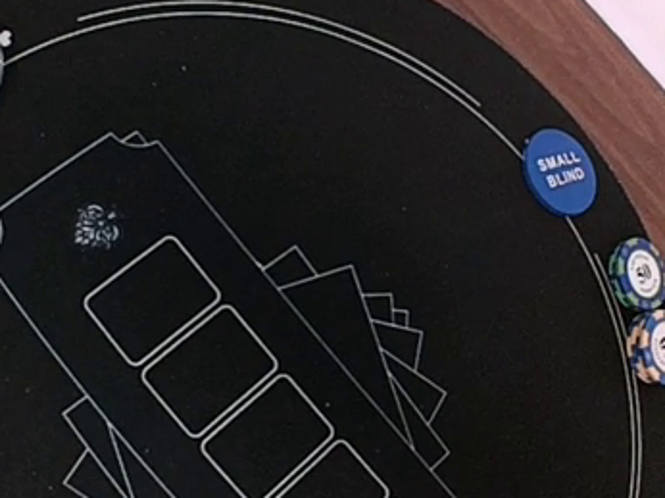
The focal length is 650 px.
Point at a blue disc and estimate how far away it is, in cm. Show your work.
Position in the image: (562, 175)
Opposite edges: (539, 131), (580, 214)
Size in pixels = sqrt((580 - 539)**2 + (214 - 131)**2) = 93 px
Actual size ~ 4.9 cm
Distance = focal length * actual size / size in pixels = 650 * 4.9 / 93 = 34.2 cm
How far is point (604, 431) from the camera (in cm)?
30.0
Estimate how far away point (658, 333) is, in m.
0.31
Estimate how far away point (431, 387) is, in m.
0.28
